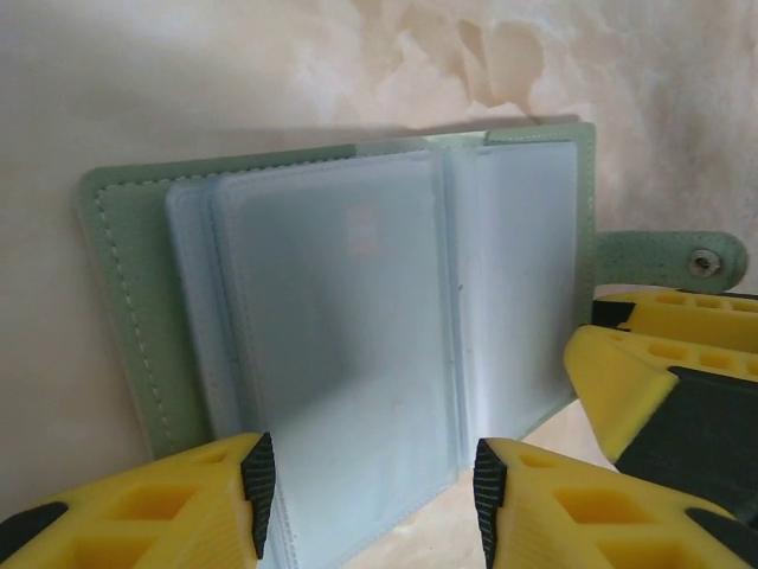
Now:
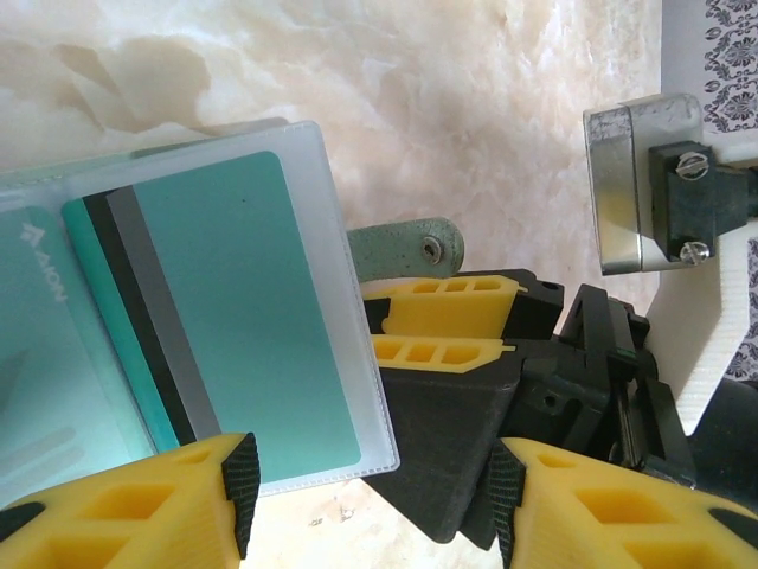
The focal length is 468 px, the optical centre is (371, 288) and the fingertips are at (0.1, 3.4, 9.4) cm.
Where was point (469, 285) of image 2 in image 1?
[724, 304]
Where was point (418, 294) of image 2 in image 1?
[663, 304]
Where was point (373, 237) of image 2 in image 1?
[629, 242]
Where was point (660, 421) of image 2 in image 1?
out of view
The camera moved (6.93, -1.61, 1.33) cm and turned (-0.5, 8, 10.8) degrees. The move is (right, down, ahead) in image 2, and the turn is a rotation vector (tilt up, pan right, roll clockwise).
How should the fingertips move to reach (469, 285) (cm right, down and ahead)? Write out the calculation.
Match in image 1: (724, 304)
Lens distortion: small
Without the rotation = (724, 304) rotated by (0.5, -8, -10.8) degrees = (628, 244)
Disparity in x = 628 − 469 = 159 px
Pixels from centre = 628 − 371 = 257 px
Depth = (focal length × move right − pixels from centre × move ahead) / disparity = (468 × 6.93 − 257 × 1.33) / 159 = (3243.24 − 341.81) / 159 = 2901.43 / 159 = 18.2 cm
Right of the camera = (x − centre x) × depth / focal length = (469 − 371) × 18.2 / 468 = 3.8 cm
Down from the camera = (y − centre y) × depth / focal length = (285 − 288) × 18.2 / 468 = -0.1 cm
Offset = (right, down, depth) − fingertips = (3.8, -0.1, 18.2) − (0.1, 3.4, 9.4) = (3.7, -3.5, 8.8) cm
If I closed now, would that point be between the fingertips? no
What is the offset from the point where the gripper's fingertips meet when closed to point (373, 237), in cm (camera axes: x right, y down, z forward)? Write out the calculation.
Match in image 1: (629, 242)
Lens distortion: small
Without the rotation = (629, 242) rotated by (0.5, -8, -10.8) degrees = (538, 202)
Disparity in x = 538 − 373 = 165 px
Pixels from centre = 538 − 371 = 167 px
Depth = (focal length × move right − pixels from centre × move ahead) / disparity = (468 × 6.93 − 167 × 1.33) / 165 = (3243.24 − 222.11) / 165 = 3021.13 / 165 = 18.3 cm
Right of the camera = (x − centre x) × depth / focal length = (373 − 371) × 18.3 / 468 = 0.1 cm
Down from the camera = (y − centre y) × depth / focal length = (237 − 288) × 18.3 / 468 = -2.0 cm
Offset = (right, down, depth) − fingertips = (0.1, -2.0, 18.3) − (0.1, 3.4, 9.4) = (0.0, -5.4, 8.9) cm
If I closed now, would that point be between the fingertips? no
